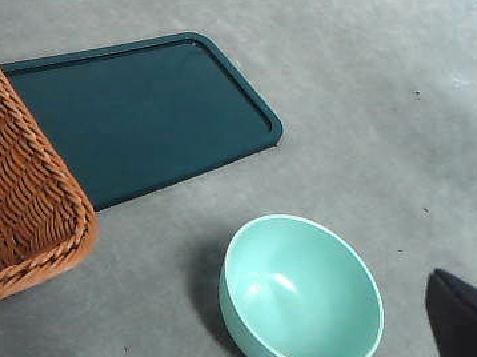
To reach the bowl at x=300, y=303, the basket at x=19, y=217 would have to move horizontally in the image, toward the right.
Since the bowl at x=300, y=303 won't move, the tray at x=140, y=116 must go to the right in the image to meet it.
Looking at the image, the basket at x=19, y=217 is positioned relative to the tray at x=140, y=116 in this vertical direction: down.
